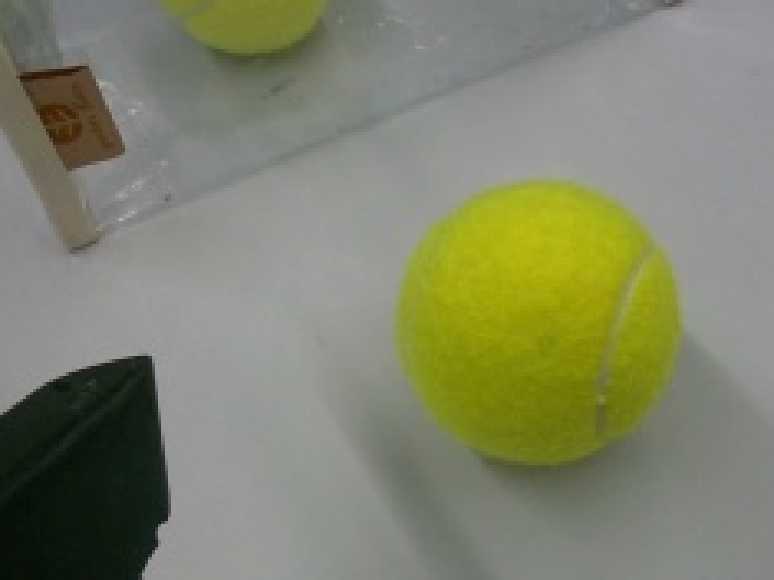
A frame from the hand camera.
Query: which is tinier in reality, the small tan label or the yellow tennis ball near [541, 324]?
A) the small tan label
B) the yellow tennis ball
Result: A)
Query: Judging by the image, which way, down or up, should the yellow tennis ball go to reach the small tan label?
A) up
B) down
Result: A)
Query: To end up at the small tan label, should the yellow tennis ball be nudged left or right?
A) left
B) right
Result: A)
